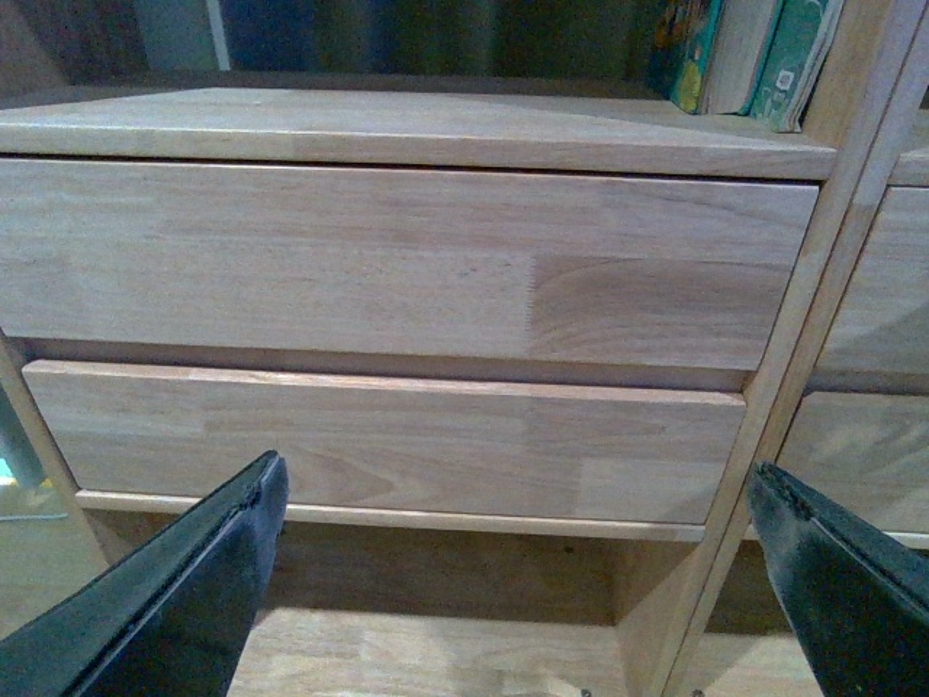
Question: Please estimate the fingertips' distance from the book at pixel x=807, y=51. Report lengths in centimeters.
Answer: 37.9

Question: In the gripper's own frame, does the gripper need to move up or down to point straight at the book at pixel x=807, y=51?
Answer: up

